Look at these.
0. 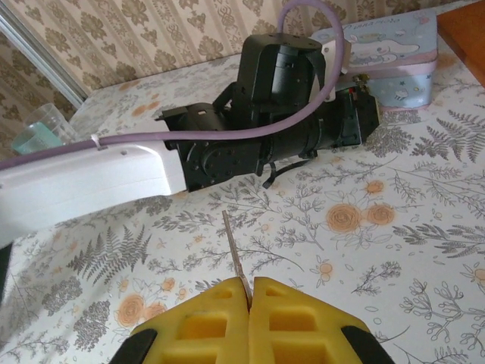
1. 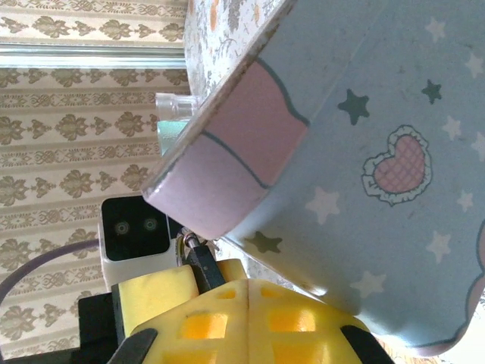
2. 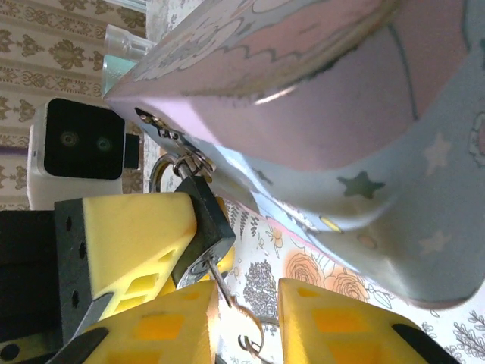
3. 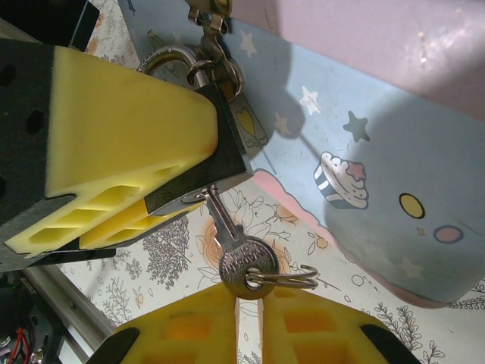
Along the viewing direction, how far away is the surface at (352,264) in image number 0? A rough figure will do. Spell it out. Thirty-one centimetres
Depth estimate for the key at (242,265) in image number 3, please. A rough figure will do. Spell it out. Eight centimetres
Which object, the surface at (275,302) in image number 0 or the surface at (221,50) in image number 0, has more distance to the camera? The surface at (221,50) in image number 0
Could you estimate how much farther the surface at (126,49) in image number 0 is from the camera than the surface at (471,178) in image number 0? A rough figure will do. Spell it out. Forty-six centimetres
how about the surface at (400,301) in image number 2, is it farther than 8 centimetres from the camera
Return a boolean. True
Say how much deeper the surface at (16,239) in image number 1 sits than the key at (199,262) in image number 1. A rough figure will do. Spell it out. Fifty-three centimetres
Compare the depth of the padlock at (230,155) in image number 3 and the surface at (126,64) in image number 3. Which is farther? The surface at (126,64) in image number 3
